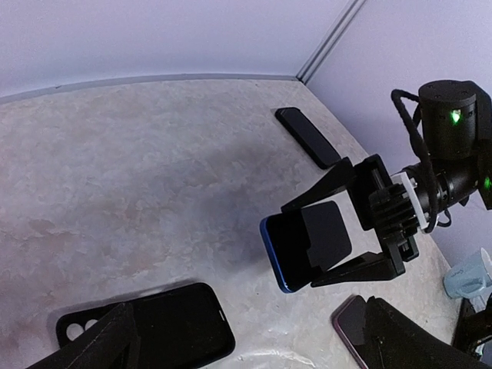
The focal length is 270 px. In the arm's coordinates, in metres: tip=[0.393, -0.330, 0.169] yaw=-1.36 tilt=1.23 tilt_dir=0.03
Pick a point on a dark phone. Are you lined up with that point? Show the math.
Dark phone: at (183, 328)
Where the gripper would land, going straight down: (170, 353)
Gap right in the picture ≈ 0.009 m
Gap up in the picture ≈ 0.025 m
Picture right, in the arm's axes = (cos(yaw), sin(yaw)) = (cos(-1.36), sin(-1.36)) = (0.209, -0.978)
Picture up, in the arm's axes = (-sin(yaw), cos(yaw)) = (0.978, 0.209)
Move = gap right · picture right + gap up · picture up = 0.009 · (0.209, -0.978) + 0.025 · (0.978, 0.209) = (0.026, -0.004) m
Goal = tip + move = (0.393, -0.330) + (0.026, -0.004) = (0.419, -0.334) m
Length of the move = √(0.026² + (-0.004)²) = 0.026 m
Lined up (within 0.02 m)? 0.026 ≥ 0.02, so no
